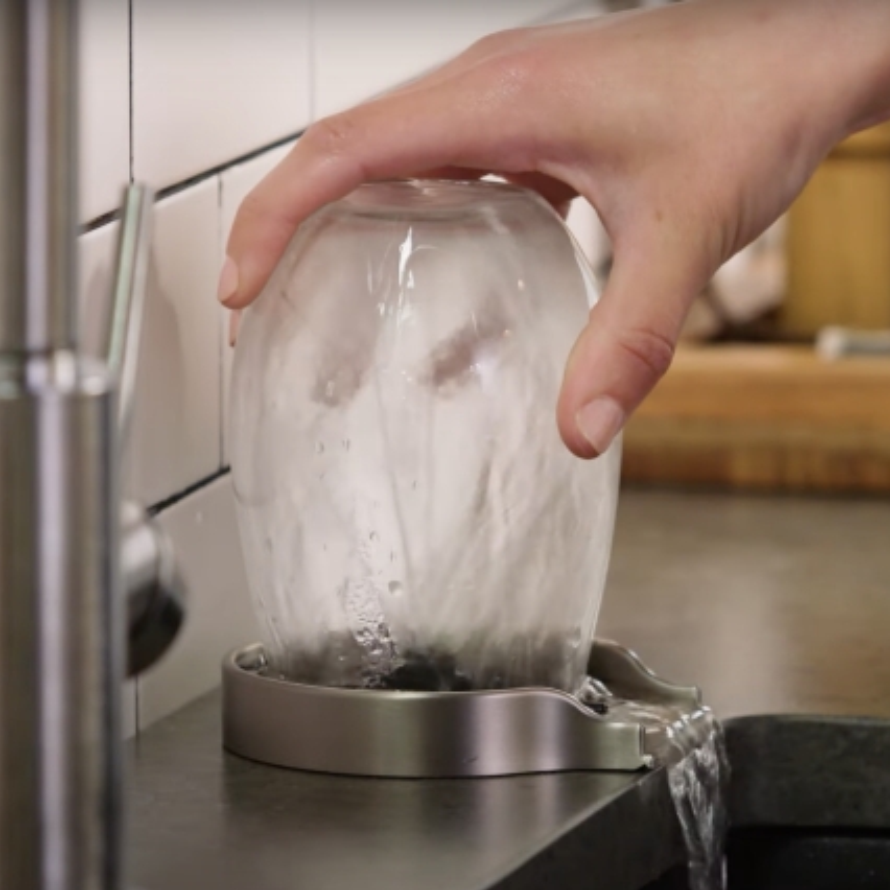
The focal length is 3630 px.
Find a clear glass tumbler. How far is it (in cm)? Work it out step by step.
Position in the image: (420, 448)
Edge pixels: (412, 184), (429, 686)
Size in the image = √((429 − 412)² + (686 − 184)²) = 502 px
Actual size ≈ 12.3 cm
Distance from the camera = focal length × actual size / size in the image = 3630 × 12.3 / 502 = 88.9 cm
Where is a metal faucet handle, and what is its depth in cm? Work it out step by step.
Position in the image: (134, 523)
Edge pixels: (126, 189), (147, 665)
Size in the image = √((147 − 126)² + (665 − 189)²) = 476 px
Actual size ≈ 9.9 cm
Distance from the camera = focal length × actual size / size in the image = 3630 × 9.9 / 476 = 75.5 cm
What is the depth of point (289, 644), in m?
0.913
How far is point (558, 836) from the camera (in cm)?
85.2
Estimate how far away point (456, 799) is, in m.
0.886
